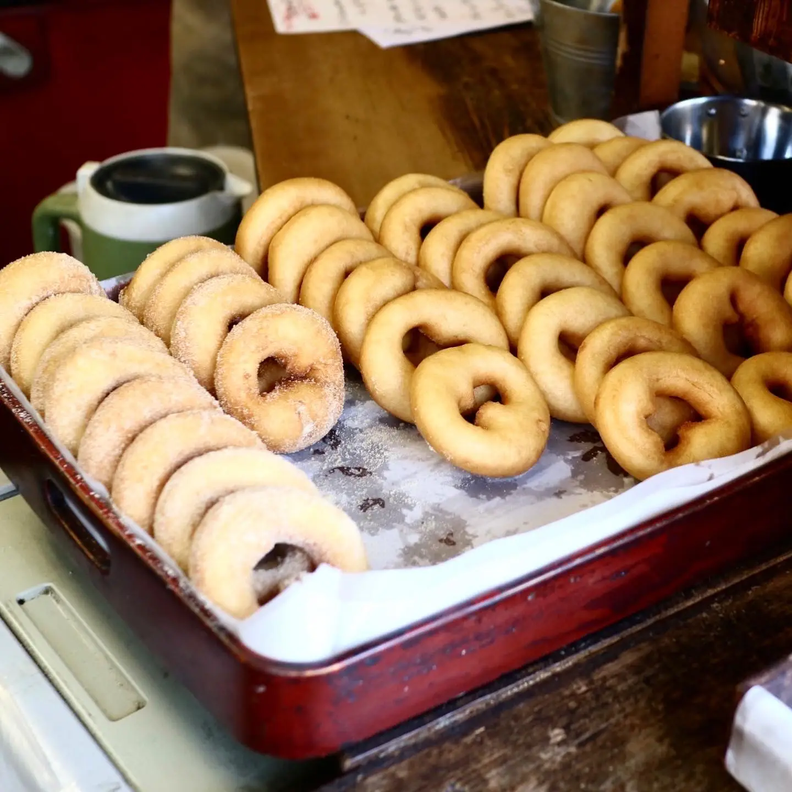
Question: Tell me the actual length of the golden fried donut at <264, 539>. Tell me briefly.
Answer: 8.5 cm end to end.

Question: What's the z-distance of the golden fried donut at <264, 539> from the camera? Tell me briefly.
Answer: That's 73.7 cm.

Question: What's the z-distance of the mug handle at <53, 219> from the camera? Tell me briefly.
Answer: It's 114.7 cm away.

